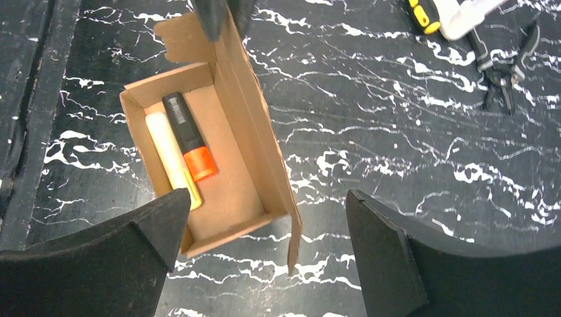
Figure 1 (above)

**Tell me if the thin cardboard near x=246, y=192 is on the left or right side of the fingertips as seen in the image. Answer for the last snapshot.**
left

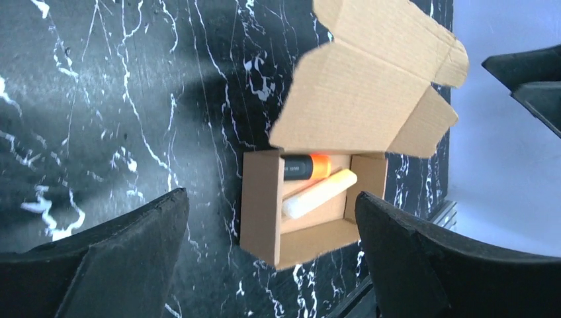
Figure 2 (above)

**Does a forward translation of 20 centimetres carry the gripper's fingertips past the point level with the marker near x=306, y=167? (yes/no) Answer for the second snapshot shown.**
yes

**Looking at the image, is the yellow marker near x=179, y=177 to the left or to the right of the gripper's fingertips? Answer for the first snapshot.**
left

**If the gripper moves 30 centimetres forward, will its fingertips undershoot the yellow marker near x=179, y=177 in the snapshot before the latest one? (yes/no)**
no

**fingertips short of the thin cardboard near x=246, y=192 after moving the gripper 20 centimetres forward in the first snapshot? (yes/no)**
no

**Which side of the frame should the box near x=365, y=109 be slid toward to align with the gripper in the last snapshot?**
left

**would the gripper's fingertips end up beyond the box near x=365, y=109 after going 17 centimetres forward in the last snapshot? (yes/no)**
yes

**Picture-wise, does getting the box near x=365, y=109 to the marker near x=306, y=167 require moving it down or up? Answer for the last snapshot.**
down

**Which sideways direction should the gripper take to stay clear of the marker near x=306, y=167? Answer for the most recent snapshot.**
left

